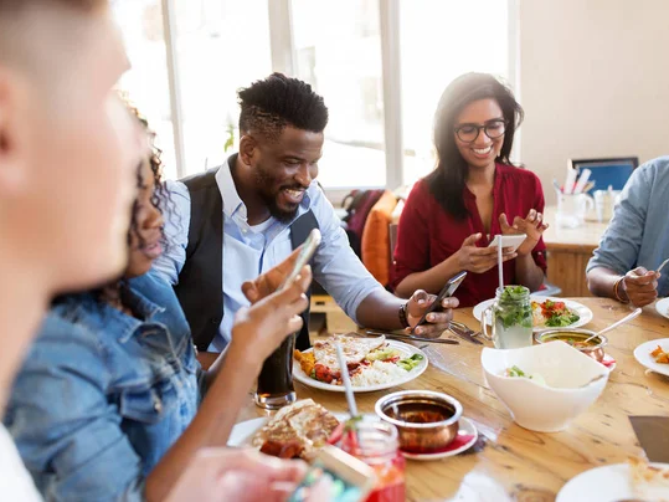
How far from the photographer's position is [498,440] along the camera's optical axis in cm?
107

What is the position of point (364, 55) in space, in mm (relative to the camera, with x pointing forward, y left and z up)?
(4272, -215, 1407)

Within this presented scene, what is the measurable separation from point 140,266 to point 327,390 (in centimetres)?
53

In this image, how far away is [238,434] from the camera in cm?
111

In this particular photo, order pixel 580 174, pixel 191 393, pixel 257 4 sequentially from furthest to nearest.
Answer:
pixel 257 4, pixel 580 174, pixel 191 393

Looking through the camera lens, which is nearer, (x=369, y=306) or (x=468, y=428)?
(x=468, y=428)

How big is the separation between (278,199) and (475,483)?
1.08 metres

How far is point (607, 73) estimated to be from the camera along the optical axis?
3504mm

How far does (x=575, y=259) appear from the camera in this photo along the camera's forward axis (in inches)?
114

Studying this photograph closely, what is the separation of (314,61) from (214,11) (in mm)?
897

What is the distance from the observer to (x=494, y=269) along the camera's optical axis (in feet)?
7.50

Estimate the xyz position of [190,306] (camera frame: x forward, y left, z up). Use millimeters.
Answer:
(1788, 432, -166)

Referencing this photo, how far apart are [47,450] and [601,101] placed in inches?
142

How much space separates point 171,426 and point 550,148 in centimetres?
329

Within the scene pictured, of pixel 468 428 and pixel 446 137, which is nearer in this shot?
pixel 468 428

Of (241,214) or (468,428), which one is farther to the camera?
(241,214)

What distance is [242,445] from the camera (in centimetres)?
107

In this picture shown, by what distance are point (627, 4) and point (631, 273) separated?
7.62 feet

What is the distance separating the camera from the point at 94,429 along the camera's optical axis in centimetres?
80

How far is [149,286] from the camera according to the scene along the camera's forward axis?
3.65ft

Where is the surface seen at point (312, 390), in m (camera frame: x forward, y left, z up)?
(1.33, 0.05, -0.31)

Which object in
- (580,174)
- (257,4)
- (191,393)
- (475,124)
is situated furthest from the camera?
(257,4)

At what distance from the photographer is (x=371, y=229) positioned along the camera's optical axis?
346 cm
